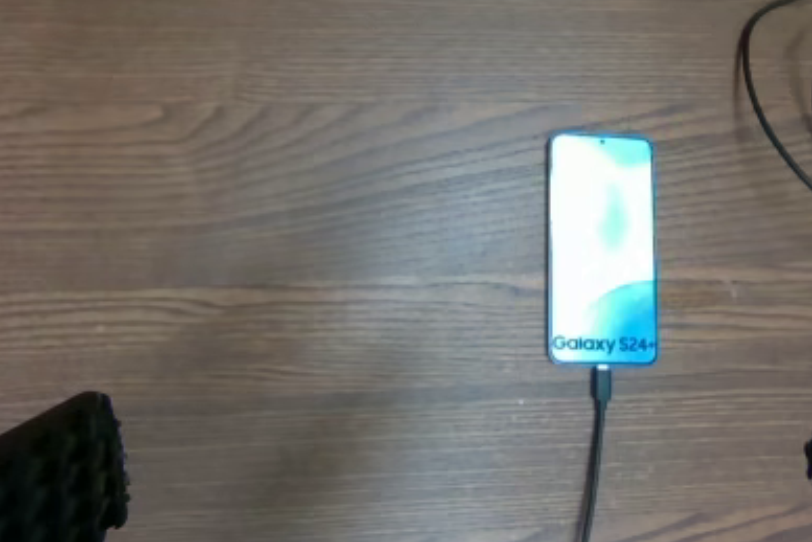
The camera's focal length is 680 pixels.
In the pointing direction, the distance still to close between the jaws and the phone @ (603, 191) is 13.9in.
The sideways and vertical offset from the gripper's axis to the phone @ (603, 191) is 4.2in right and 5.4in down.
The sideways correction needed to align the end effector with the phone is 4.2in right.
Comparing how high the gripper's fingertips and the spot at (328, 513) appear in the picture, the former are higher.
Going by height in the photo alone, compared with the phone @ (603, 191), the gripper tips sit lower.
